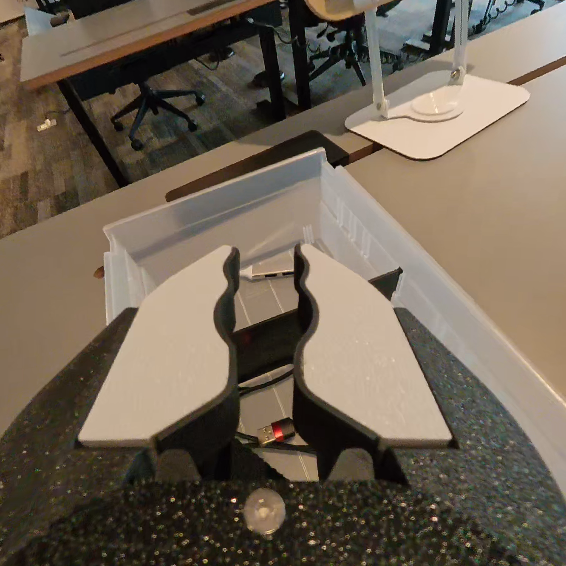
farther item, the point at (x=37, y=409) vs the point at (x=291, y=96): the point at (x=291, y=96)
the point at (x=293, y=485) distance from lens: 2.1in
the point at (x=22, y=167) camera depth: 91.7in
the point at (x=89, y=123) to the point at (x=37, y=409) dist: 78.8in
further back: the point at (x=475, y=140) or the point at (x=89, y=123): the point at (x=89, y=123)
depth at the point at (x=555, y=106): 18.9in
